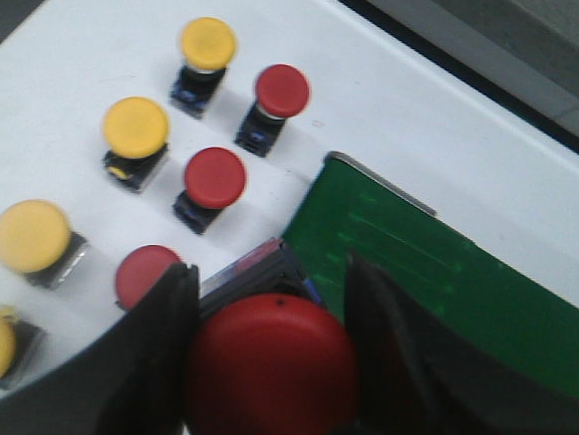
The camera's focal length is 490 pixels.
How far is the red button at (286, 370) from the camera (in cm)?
10.6
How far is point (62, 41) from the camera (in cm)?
37.8
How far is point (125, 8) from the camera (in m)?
0.398
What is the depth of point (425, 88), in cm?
44.0
